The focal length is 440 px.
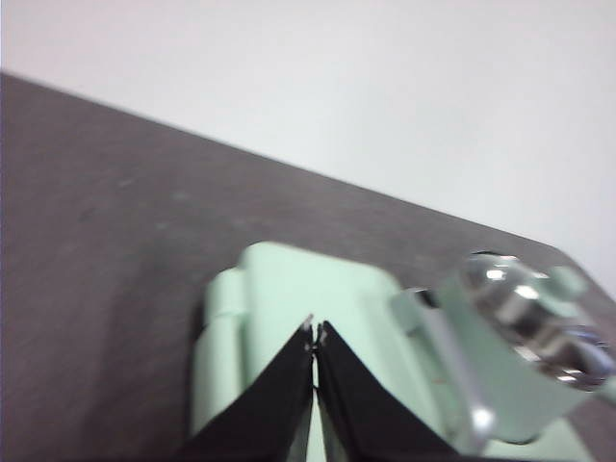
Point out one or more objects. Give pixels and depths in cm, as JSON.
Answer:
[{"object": "flat cover", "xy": [308, 299], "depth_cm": 36.0}]

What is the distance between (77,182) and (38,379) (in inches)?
10.05

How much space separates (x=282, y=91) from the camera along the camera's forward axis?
70.3 cm

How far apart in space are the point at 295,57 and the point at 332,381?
0.658m

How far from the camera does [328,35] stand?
0.666 m

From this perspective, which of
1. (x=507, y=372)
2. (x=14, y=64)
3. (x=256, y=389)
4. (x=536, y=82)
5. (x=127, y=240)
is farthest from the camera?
(x=536, y=82)

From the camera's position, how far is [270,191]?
0.674 m

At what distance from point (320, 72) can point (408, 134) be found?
0.684ft

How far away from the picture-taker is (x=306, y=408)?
102 millimetres

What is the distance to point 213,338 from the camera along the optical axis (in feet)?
1.027

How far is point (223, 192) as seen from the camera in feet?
2.007

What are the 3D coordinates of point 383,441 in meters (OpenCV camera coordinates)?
(0.011, 0.033, 0.069)

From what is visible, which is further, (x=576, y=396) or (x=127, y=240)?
(x=127, y=240)

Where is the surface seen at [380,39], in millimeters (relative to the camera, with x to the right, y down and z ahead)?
(102, -300, 688)

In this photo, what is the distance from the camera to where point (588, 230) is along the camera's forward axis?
3.528 ft

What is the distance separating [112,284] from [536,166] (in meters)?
0.845

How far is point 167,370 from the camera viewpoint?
0.357 metres

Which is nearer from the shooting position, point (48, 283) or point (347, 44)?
point (48, 283)
